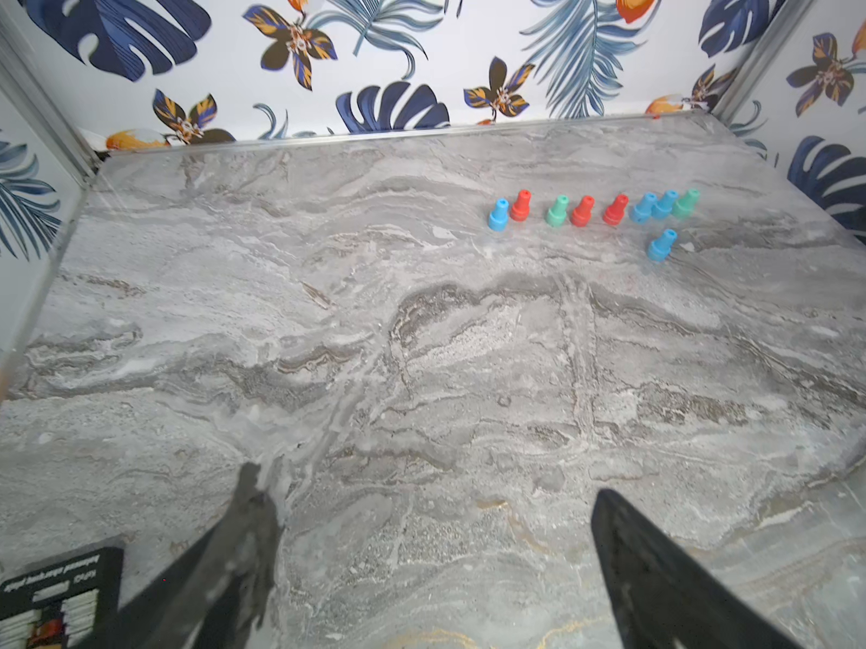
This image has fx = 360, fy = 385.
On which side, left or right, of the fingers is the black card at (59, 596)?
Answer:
Left
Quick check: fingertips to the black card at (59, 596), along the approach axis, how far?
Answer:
3.1 in
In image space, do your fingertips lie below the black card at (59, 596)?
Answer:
No
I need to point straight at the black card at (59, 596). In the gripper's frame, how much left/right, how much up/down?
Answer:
10.3 in left, 7.7 in down
